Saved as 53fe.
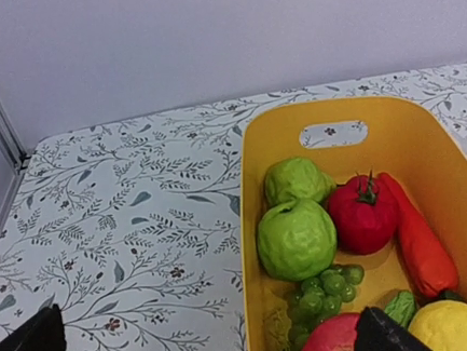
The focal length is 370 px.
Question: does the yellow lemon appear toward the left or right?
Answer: right

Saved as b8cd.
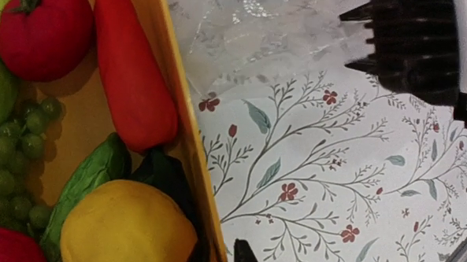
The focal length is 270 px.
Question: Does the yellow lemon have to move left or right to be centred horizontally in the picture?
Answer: right

